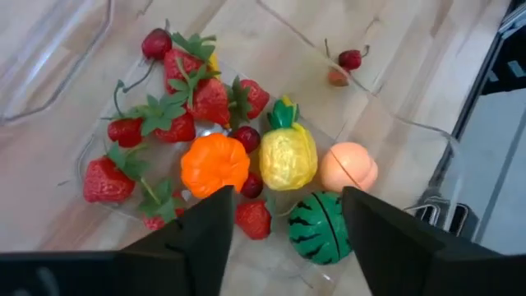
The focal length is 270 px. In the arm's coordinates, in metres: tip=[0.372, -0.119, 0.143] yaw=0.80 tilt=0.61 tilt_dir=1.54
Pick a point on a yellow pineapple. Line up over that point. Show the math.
Yellow pineapple: pixel (287, 154)
Spot straight below the gripper: (206, 180)
Gap right in the image ≈ 0.049 m
Gap up in the image ≈ 0.021 m
Image right, in the arm's axes = (cos(yaw), sin(yaw)) = (cos(0.80), sin(0.80)) = (0.697, 0.717)
Image up, in the arm's axes = (-sin(yaw), cos(yaw)) = (-0.717, 0.697)
Move = gap right * image right + gap up * image up = 0.049 * (0.697, 0.717) + 0.021 * (-0.717, 0.697) = (0.019, 0.050) m
Target = tip + move = (0.372, -0.119) + (0.019, 0.050) = (0.391, -0.069) m
Length of the move = sqrt(0.019^2 + 0.050^2) = 0.053 m
Lined up before moving (within 0.02 m)? 0.053 >= 0.02, so no
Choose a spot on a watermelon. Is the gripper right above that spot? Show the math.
Watermelon: pixel (319, 228)
Spot straight below the gripper: (206, 180)
Gap right in the image ≈ 0.072 m
Gap up in the image ≈ -0.036 m
Image right, in the arm's axes = (cos(yaw), sin(yaw)) = (cos(0.80), sin(0.80)) = (0.697, 0.717)
Image up, in the arm's axes = (-sin(yaw), cos(yaw)) = (-0.717, 0.697)
Move = gap right * image right + gap up * image up = 0.072 * (0.697, 0.717) + (-0.036) * (-0.717, 0.697) = (0.076, 0.027) m
Target = tip + move = (0.372, -0.119) + (0.076, 0.027) = (0.448, -0.092) m
Length of the move = sqrt(0.076^2 + 0.027^2) = 0.081 m
Lined up (within 0.02 m)? 0.081 >= 0.02, so no
